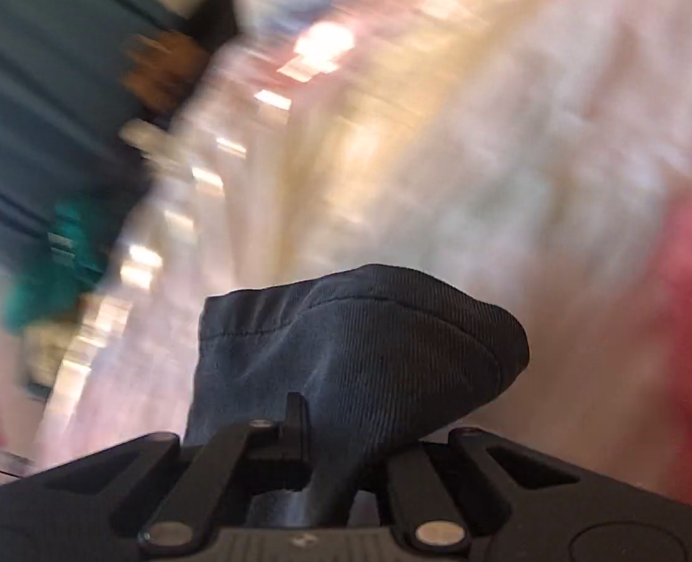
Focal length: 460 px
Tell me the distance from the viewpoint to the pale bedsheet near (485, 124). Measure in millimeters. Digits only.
327

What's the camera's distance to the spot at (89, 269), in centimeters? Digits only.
126.7

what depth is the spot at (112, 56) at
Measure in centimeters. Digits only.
157.4

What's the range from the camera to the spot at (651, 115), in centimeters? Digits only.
22.3

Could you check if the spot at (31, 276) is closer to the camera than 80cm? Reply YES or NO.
NO.

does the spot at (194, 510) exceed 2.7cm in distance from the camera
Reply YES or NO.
YES.

